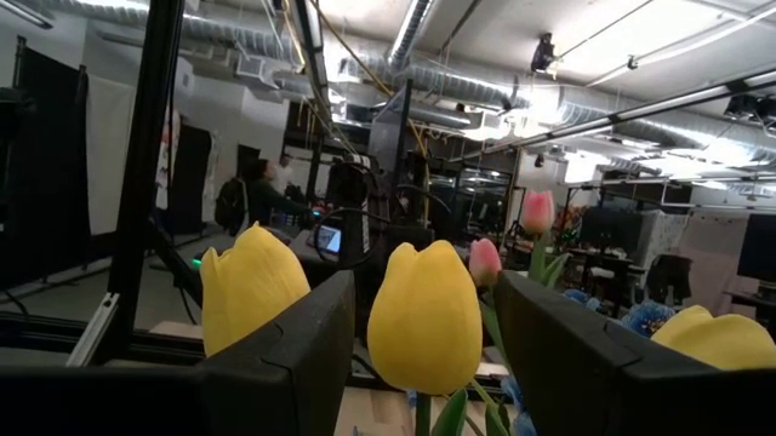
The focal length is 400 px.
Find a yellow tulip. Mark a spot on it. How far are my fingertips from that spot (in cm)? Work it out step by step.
Where the fingertips would meet: at (429, 286), depth ≈ 10.9 cm
Yellow tulip: at (424, 332), depth ≈ 11.4 cm
Ahead = object depth - fingertip depth = 11.4 - 10.9 = 0.5 cm
Right of the fingertips ≈ -0.1 cm
Down from the fingertips ≈ 1.4 cm
Total distance = √(ahead² + right² + down²) = √(0.5² + (-0.1)² + 1.4²) = 1.5 cm
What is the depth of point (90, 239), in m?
3.31
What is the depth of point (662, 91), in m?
4.03
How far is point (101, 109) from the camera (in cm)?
321.0
